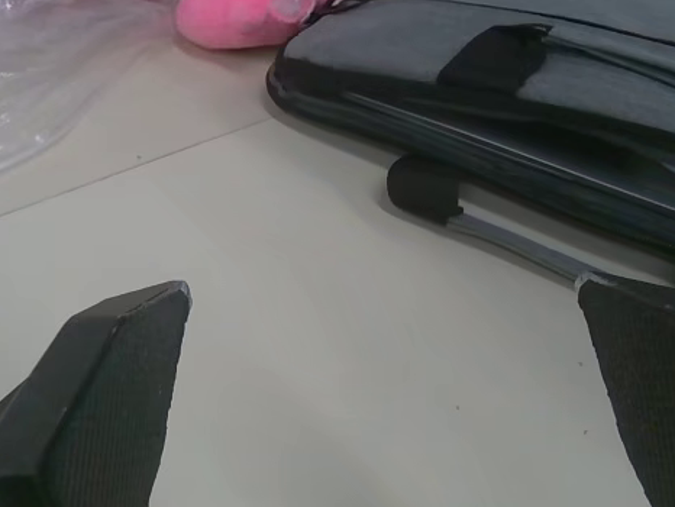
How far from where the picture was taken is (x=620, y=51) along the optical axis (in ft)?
0.913

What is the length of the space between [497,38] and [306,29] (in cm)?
11.4

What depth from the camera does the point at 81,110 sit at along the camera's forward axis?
0.985 ft

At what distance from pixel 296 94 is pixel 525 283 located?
16.1 centimetres

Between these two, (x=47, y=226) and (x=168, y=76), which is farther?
(x=168, y=76)

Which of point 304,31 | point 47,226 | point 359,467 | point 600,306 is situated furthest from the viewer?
point 304,31

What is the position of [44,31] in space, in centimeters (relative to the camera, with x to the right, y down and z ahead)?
(-15.3, -11.6, 29.1)

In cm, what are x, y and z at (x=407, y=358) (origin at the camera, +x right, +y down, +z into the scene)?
(2.6, 3.9, 21.2)

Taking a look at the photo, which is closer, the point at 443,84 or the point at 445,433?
the point at 445,433

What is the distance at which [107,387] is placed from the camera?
0.222 ft

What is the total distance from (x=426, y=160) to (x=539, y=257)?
74 millimetres

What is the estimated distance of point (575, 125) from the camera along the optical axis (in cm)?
25.2

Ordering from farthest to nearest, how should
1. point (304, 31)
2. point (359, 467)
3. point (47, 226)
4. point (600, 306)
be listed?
point (304, 31) > point (47, 226) > point (359, 467) > point (600, 306)

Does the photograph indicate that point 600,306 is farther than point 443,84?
No

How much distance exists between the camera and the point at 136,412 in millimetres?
76

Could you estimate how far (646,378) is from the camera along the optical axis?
0.080 metres

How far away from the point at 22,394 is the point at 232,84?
31.0 centimetres

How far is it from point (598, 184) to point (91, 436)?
9.60 inches

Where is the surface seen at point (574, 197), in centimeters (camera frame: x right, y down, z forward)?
(10.9, -2.6, 26.0)

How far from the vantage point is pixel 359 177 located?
0.973 ft

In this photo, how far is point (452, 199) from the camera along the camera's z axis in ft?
0.885

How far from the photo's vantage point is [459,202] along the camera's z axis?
0.287m

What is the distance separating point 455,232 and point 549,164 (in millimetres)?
53
